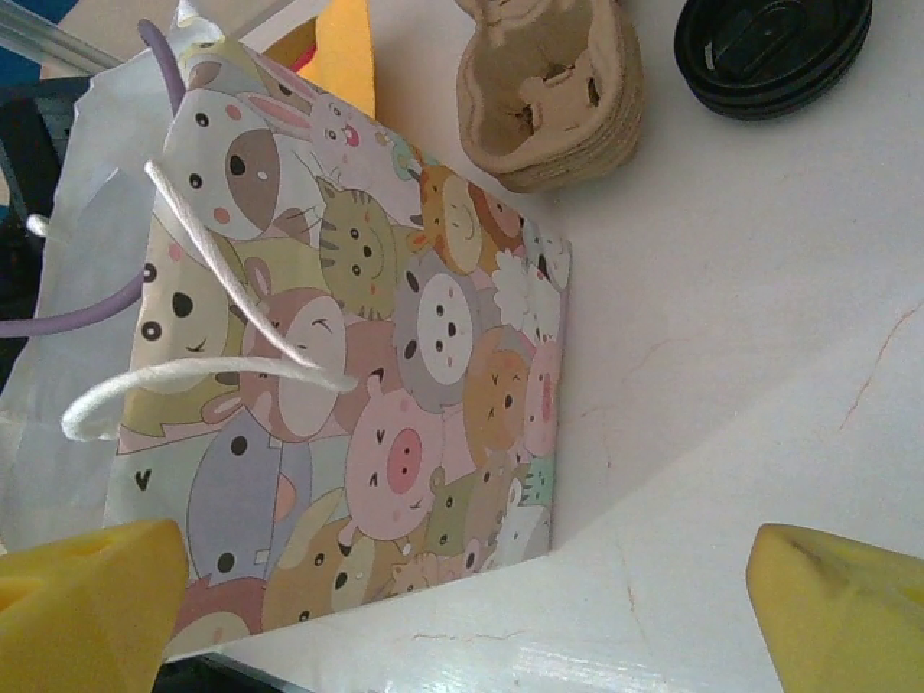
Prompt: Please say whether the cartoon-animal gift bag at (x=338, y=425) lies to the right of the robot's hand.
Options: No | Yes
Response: No

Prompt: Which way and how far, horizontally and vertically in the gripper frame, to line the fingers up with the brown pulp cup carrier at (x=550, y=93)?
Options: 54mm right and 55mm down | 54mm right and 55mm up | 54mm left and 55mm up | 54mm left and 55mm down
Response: 54mm right and 55mm up

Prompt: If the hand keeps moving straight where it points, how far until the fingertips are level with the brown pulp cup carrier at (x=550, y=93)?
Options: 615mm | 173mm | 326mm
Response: 326mm

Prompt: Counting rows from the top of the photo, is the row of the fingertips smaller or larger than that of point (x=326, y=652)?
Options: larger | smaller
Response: smaller

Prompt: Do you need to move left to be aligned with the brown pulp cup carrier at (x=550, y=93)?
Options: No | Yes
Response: No

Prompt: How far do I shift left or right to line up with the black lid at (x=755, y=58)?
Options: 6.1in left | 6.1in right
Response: 6.1in right

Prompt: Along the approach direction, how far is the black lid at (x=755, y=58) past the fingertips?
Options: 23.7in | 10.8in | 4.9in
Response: 10.8in

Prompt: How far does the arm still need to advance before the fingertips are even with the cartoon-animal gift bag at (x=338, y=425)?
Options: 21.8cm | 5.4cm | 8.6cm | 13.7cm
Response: 8.6cm

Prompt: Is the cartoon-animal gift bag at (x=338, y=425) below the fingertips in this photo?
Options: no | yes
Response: no

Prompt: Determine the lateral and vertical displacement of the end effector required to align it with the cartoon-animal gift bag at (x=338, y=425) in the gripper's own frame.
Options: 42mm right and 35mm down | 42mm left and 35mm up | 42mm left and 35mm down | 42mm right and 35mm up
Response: 42mm left and 35mm down

